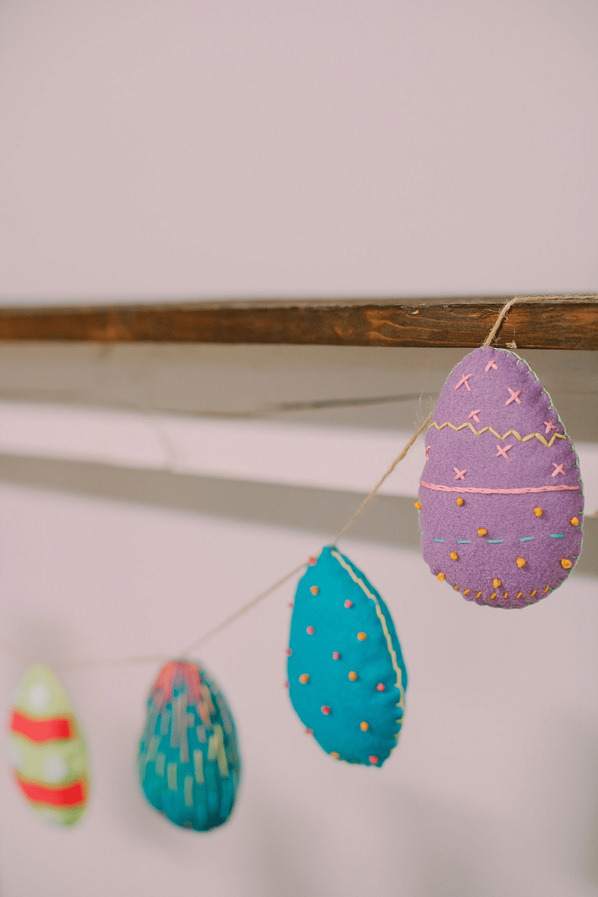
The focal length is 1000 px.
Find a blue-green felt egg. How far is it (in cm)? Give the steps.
Pixel: (346, 662)
Endpoints: (325, 549), (364, 762)
Size in the image = √((364 - 325)² + (762 - 549)²) = 217 px
Physical size ≈ 9.4 cm
Depth = focal length × physical size / size in the image = 1000 × 9.4 / 217 = 43.3 cm
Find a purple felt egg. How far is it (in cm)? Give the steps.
Pixel: (499, 484)
Endpoints: (490, 346), (508, 606)
Size in the image = √((508 - 490)² + (606 - 346)²) = 261 px
Physical size ≈ 9.8 cm
Depth = focal length × physical size / size in the image = 1000 × 9.8 / 261 = 37.5 cm
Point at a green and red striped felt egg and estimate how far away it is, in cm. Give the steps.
Pixel: (48, 748)
Endpoints: (32, 667), (63, 823)
Size in the image = √((63 - 32)² + (823 - 667)²) = 159 px
Physical size ≈ 8.7 cm
Depth = focal length × physical size / size in the image = 1000 × 8.7 / 159 = 54.7 cm
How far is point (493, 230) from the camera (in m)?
0.47
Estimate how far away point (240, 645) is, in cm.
60.6
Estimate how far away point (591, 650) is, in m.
0.49
